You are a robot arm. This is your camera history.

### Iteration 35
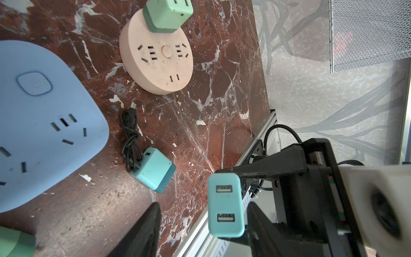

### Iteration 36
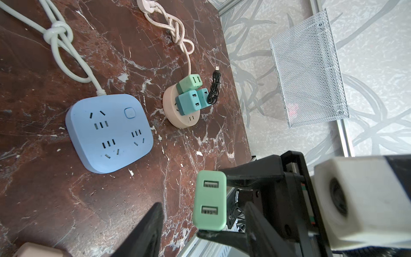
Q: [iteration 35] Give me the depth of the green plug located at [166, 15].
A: 15.8cm
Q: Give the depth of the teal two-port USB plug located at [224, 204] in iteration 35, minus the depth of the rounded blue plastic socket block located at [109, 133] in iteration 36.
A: -9.2cm
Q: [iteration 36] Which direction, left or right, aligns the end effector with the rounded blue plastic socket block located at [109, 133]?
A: left
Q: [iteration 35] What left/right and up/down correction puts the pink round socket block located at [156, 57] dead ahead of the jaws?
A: left: 6.1cm / up: 7.9cm
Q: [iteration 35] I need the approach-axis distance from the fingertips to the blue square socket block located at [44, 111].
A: 4.7cm
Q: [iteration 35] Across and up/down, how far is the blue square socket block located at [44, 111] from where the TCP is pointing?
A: left: 12.4cm / up: 4.8cm
